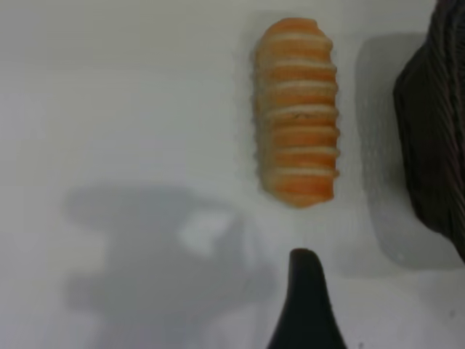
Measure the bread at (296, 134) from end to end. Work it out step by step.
Actual span ~ 14.9 cm
Edges: (293, 18), (299, 206)
Span in pixels = sqrt((299 - 293)**2 + (206 - 18)**2) = 188 px
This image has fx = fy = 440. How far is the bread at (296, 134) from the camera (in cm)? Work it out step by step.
Distance from the camera = focal length * actual span / span in pixels = 440 * 14.9 / 188 = 34.9 cm
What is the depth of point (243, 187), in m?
0.362
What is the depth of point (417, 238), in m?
0.387
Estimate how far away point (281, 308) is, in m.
0.354
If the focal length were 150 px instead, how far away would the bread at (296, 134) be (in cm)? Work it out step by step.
Distance from the camera = focal length * actual span / span in pixels = 150 * 14.9 / 188 = 11.9 cm
